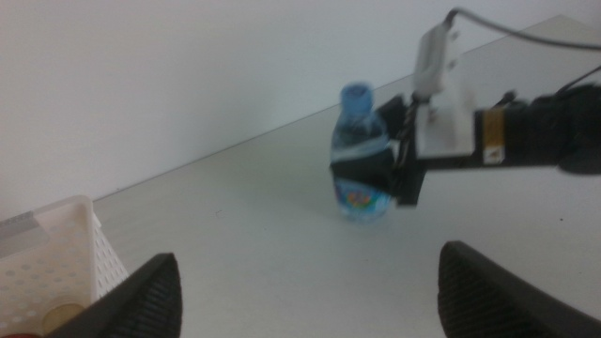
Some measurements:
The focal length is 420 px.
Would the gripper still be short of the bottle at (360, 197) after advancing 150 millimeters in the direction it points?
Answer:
yes
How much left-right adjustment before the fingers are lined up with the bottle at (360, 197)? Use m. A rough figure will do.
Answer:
right 0.06
